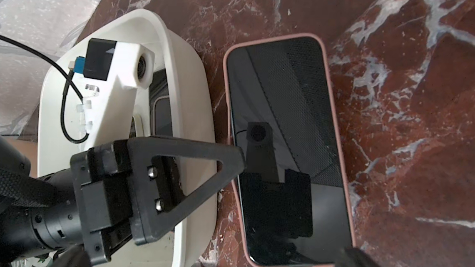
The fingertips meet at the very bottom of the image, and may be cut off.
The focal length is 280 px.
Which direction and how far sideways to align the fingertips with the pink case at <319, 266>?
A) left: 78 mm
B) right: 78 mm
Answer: B)
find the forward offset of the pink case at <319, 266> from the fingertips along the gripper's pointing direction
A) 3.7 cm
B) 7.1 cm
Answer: B)
